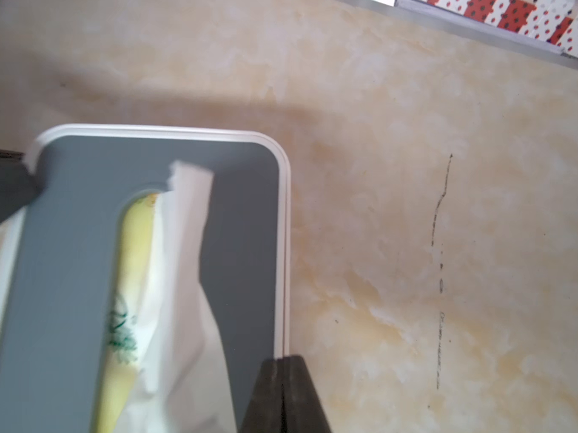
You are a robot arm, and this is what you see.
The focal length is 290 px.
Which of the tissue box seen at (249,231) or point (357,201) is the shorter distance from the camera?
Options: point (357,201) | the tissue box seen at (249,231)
the tissue box seen at (249,231)
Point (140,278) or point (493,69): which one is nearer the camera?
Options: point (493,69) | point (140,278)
point (140,278)
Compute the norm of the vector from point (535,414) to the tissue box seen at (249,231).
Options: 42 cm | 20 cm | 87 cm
20 cm
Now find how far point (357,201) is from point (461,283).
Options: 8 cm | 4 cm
8 cm
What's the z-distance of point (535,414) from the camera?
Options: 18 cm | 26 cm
18 cm
